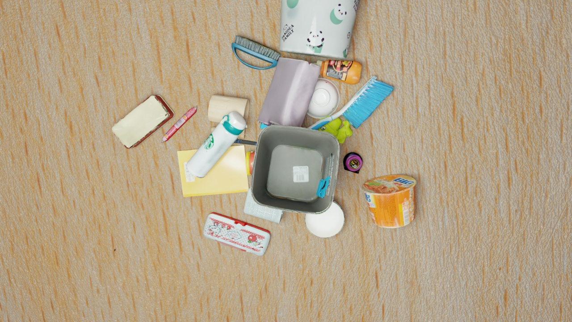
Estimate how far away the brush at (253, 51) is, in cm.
117.3
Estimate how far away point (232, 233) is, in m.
1.23
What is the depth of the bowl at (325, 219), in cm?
122.0
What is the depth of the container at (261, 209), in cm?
121.2
